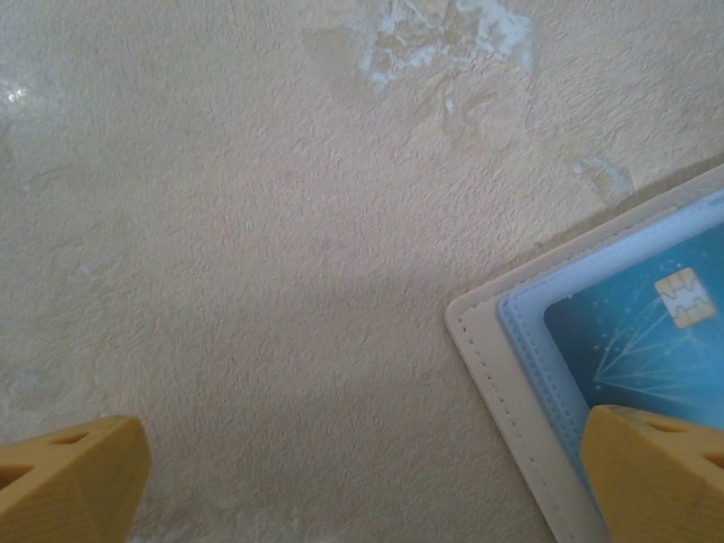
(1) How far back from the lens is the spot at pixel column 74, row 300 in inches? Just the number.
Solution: 4.1
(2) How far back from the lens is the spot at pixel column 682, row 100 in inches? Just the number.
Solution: 4.1
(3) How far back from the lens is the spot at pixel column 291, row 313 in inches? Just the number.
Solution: 4.0
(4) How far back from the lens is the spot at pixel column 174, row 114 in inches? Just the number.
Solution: 4.1
